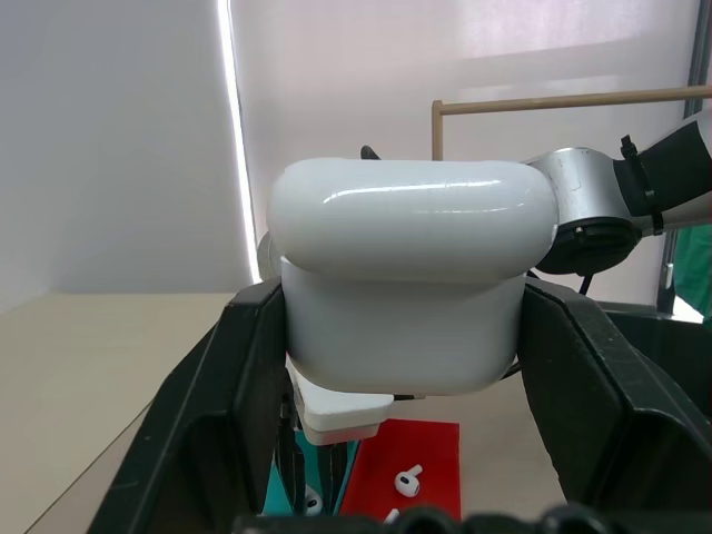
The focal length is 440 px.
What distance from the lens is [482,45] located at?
0.895 meters

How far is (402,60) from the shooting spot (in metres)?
0.932

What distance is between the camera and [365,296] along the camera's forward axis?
86 millimetres

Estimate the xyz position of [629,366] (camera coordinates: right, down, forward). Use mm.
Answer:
(40, 14, 63)

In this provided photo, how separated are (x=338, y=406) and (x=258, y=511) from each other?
0.436ft

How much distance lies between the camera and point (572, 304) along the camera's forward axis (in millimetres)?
79

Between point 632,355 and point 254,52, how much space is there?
1090 millimetres

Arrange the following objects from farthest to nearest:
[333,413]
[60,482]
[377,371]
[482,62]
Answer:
[482,62], [60,482], [333,413], [377,371]

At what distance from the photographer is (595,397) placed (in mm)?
64

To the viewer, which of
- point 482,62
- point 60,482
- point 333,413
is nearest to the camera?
point 333,413

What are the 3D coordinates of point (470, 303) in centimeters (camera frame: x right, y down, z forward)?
(2.2, 0.7, 8.6)

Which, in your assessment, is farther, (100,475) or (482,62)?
(482,62)

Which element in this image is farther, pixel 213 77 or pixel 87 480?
pixel 213 77

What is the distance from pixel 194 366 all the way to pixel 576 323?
6.2cm

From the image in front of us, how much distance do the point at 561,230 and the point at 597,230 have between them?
0.021 metres

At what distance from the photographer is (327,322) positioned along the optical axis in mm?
89

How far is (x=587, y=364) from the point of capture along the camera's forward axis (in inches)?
2.59

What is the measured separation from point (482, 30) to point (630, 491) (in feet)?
3.280

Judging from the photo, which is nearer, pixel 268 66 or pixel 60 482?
pixel 60 482

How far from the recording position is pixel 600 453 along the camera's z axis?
0.063m

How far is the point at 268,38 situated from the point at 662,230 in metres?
0.940

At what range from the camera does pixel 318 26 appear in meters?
0.949

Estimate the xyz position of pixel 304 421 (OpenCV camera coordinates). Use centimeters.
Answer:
(-2.4, 7.2, 20.5)
